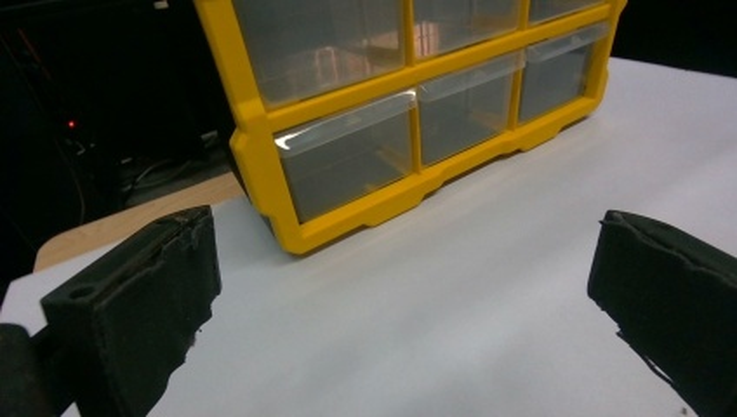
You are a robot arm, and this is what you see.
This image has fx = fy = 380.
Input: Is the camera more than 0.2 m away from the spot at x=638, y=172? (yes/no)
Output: Yes
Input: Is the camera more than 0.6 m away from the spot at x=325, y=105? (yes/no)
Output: No
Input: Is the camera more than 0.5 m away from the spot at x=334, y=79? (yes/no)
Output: No
